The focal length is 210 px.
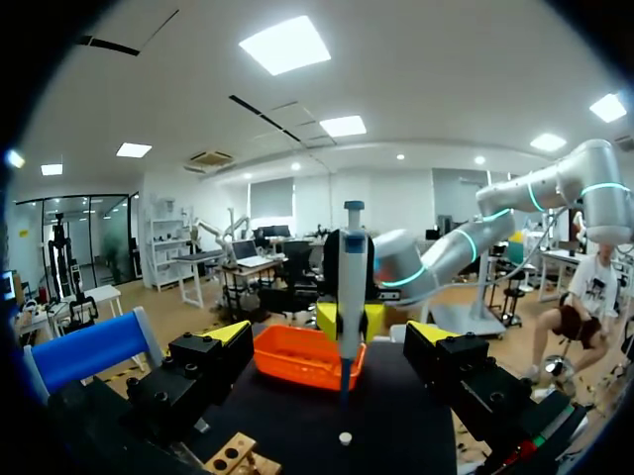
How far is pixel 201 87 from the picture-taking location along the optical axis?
1353 millimetres

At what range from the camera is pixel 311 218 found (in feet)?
18.421

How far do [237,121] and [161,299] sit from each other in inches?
125.08

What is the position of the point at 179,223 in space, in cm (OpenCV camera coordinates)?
(-345.7, -57.4, 404.5)

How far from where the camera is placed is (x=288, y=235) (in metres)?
5.852

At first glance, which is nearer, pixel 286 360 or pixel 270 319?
pixel 286 360

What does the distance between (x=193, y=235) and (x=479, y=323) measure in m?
3.725

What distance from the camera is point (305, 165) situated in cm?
459.9

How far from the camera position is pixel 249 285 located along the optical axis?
9.228 ft

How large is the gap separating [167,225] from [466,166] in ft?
23.384

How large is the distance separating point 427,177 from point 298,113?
3.628m

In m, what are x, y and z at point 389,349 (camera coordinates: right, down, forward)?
(0.198, 0.323, 0.587)

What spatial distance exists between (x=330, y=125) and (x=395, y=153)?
172.2 centimetres

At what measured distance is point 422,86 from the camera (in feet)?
5.171

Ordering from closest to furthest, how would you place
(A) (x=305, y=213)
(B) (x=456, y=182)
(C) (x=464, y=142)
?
1. (C) (x=464, y=142)
2. (B) (x=456, y=182)
3. (A) (x=305, y=213)

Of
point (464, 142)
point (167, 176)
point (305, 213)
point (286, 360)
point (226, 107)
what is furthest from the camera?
point (305, 213)

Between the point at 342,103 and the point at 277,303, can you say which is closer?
the point at 277,303

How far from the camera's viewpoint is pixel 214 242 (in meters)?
4.945

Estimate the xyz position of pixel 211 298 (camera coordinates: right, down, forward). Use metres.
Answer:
(-1.933, 0.853, 3.075)

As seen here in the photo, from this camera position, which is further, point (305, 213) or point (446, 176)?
point (305, 213)

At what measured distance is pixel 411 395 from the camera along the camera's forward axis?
377 mm

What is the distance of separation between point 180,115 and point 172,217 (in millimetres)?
2862

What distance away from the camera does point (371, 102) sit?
2071 mm
